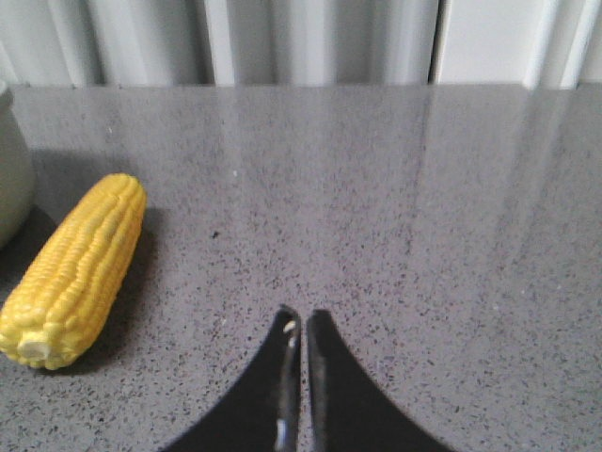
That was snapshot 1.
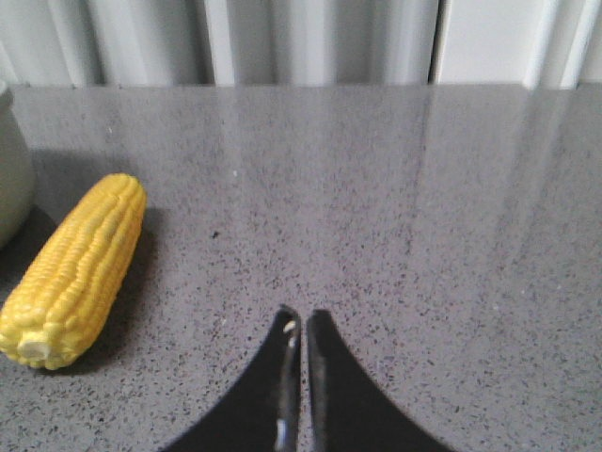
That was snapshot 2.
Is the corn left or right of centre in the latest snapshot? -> Left.
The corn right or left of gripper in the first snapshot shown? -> Left.
